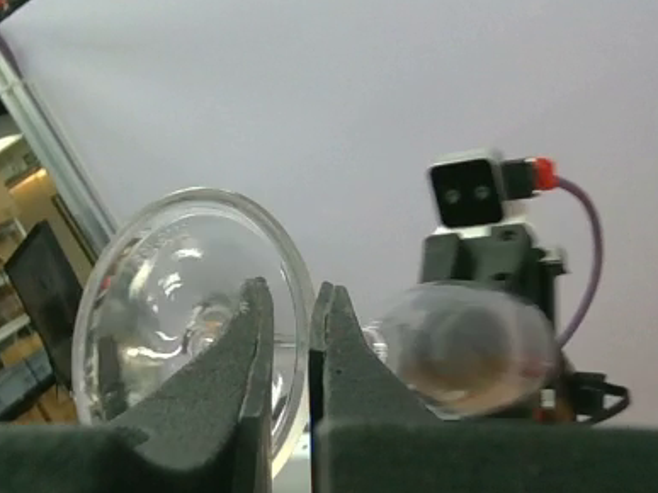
What depth does the camera see point <53, 303> at? Answer in mm.
861

How far off is point <136, 289> from whoever took this picture? Answer in mm.
159

does the camera sit more than 500 millimeters from point <534, 206>
Return a boolean.
True

